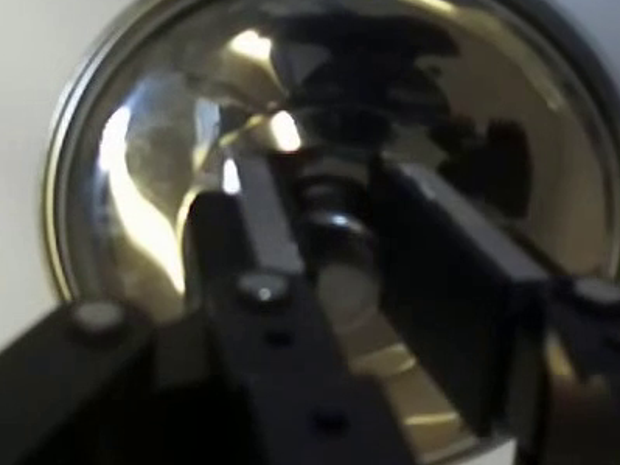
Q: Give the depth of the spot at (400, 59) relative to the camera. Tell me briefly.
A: Roughly 0.170 meters.
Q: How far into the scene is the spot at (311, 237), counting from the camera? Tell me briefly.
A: Estimated at 0.170 meters.
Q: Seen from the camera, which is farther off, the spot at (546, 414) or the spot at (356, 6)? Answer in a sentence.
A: The spot at (356, 6) is farther.
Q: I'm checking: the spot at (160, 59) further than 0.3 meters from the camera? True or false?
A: False
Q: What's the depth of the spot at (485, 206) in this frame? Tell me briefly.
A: Around 0.179 meters.
